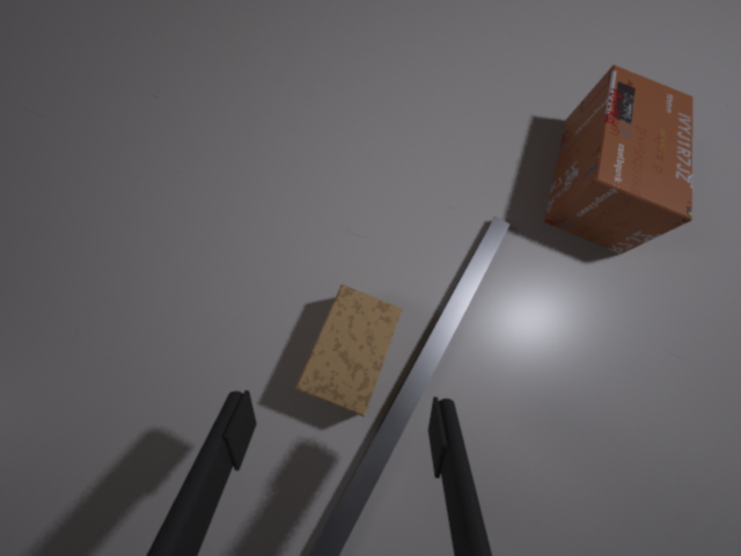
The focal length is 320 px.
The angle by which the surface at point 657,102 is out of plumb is 90°.
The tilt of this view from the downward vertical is 21°.
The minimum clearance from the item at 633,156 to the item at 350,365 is 0.120 m.
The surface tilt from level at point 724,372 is 0°.
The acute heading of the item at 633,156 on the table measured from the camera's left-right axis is 68°.
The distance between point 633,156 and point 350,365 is 0.190 m.
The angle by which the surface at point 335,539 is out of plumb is 90°.
